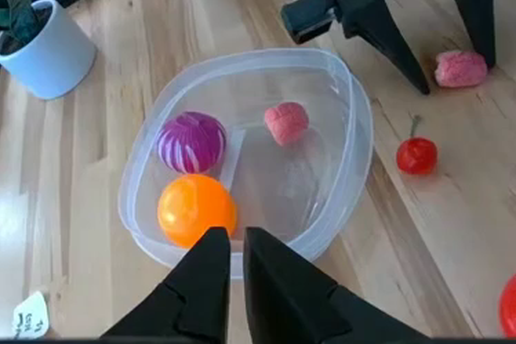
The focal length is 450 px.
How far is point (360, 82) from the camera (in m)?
0.336
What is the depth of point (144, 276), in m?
0.333
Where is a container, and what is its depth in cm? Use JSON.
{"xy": [295, 183], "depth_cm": 31.4}
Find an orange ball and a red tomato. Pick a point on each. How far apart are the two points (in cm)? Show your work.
Orange ball: pixel (196, 205), depth ≈ 29.4 cm
Red tomato: pixel (417, 149), depth ≈ 27.2 cm
Difference across the image ≈ 13.9 cm
Depth difference = 29.4 - 27.2 = 2.2 cm
Total distance = √(difference across the image² + depth difference²) = √(13.9² + 2.2²) = 14.1 cm
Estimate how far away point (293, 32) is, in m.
0.306
